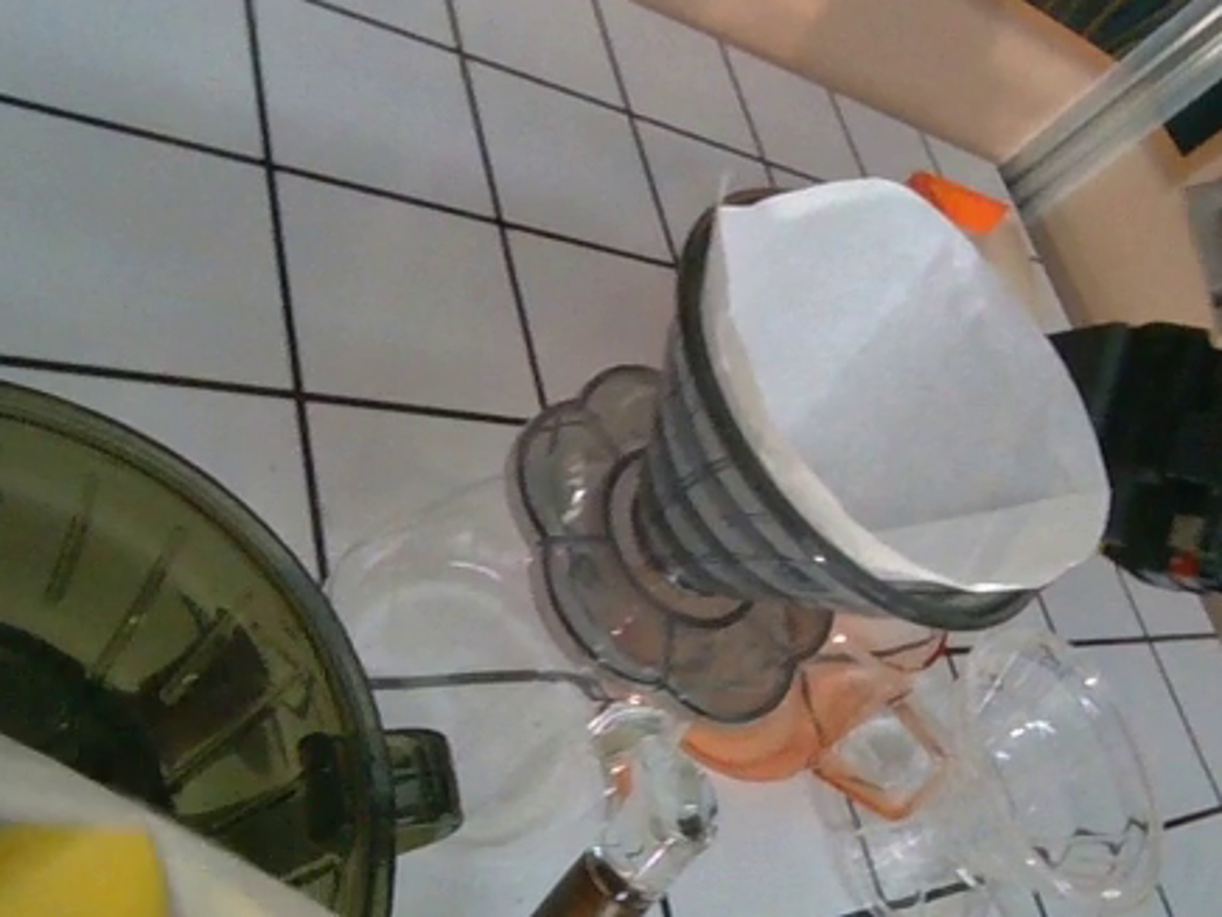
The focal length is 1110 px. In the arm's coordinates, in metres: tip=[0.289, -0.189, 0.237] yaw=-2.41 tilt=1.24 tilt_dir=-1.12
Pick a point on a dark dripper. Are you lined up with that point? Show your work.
Dark dripper: at (49, 595)
Going straight down, the gripper lands: below the image
Gap right in the image ≈ -0.050 m
Gap up in the image ≈ 0.045 m
Image right, in the arm's axes = (cos(yaw), sin(yaw)) = (cos(-2.41), sin(-2.41)) = (-0.744, -0.668)
Image up, in the arm's axes = (-sin(yaw), cos(yaw)) = (0.668, -0.744)
Move = gap right × image right + gap up × image up = -0.050 × (-0.744, -0.668) + 0.045 × (0.668, -0.744) = (0.067, 0.000) m
Target = tip + move = (0.289, -0.189) + (0.067, 0.000) = (0.356, -0.189) m
Length of the move = √(0.067² + 0.000²) = 0.067 m
Lined up (within 0.02 m)? 0.067 ≥ 0.02, so no
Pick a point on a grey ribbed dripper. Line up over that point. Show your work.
Grey ribbed dripper: at (710, 486)
Going straight down, the gripper lands: below the image
Gap right in the image ≈ 0.048 m
Gap up in the image ≈ 0.098 m
Image right, in the arm's axes = (cos(yaw), sin(yaw)) = (cos(-2.41), sin(-2.41)) = (-0.744, -0.668)
Image up, in the arm's axes = (-sin(yaw), cos(yaw)) = (0.668, -0.744)
Move = gap right × image right + gap up × image up = 0.048 × (-0.744, -0.668) + 0.098 × (0.668, -0.744) = (0.030, -0.105) m
Target = tip + move = (0.289, -0.189) + (0.030, -0.105) = (0.319, -0.294) m
Length of the move = √(0.030² + (-0.105)²) = 0.109 m
Already lined up (within 0.02 m)? 0.109 ≥ 0.02, so no
